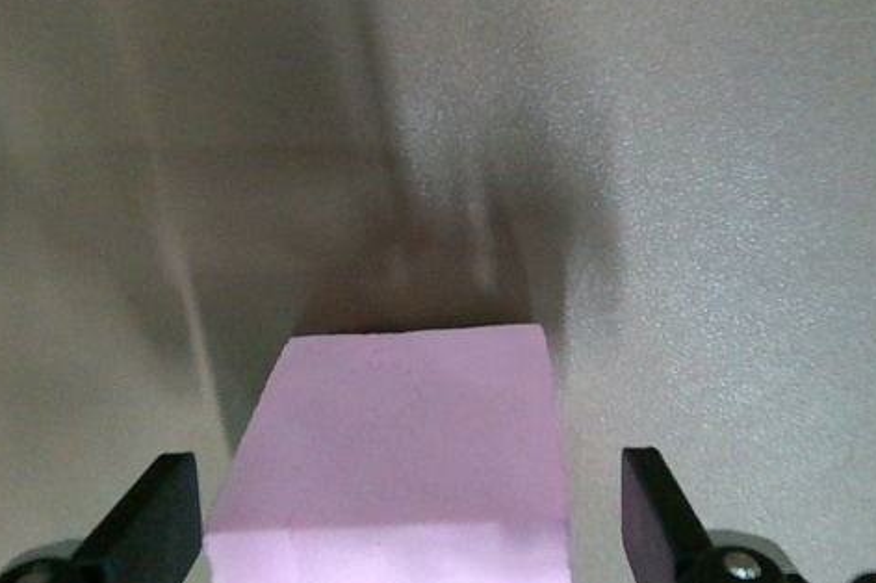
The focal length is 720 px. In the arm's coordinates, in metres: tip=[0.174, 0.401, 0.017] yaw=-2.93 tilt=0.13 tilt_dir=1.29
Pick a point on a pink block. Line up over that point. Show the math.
Pink block: at (399, 492)
Spot straight below the gripper: (411, 459)
Error right in the picture ≈ 0.002 m
Error up in the picture ≈ 0.015 m (as if seen from straight overhead; perspective puts the point's pixel below the landing spot)
Picture right, in the arm's axes = (cos(yaw), sin(yaw)) = (cos(-2.93), sin(-2.93)) = (-0.978, -0.210)
Picture up, in the arm's axes = (-sin(yaw), cos(yaw)) = (0.210, -0.978)
Move = error right × picture right + error up × picture up = 0.002 × (-0.978, -0.210) + 0.015 × (0.210, -0.978) = (0.001, -0.015) m
Goal = tip + move = (0.174, 0.401) + (0.001, -0.015) = (0.175, 0.386) m
Length of the move = √(0.001² + (-0.015)²) = 0.015 m
Already lined up (within 0.02 m)? 0.015 < 0.02, so yes
